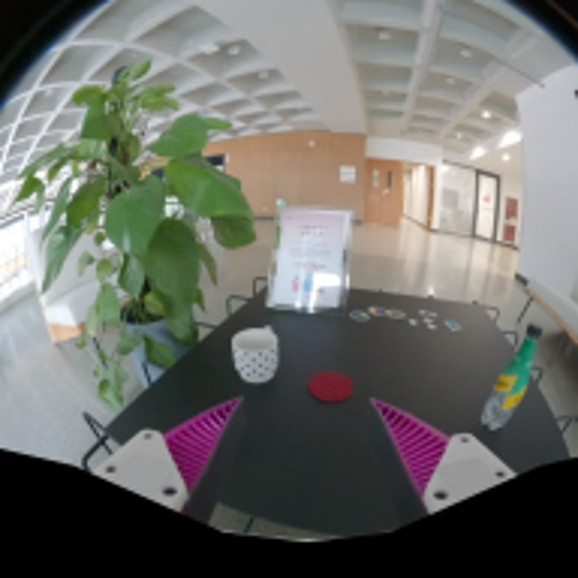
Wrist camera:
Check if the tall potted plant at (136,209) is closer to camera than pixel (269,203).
yes

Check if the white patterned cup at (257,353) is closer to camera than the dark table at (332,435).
no

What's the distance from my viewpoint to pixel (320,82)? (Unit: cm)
about 329.7 cm

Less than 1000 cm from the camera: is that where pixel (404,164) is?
yes

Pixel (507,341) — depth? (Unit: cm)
about 59.8 cm

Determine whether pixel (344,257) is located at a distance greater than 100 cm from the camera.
no

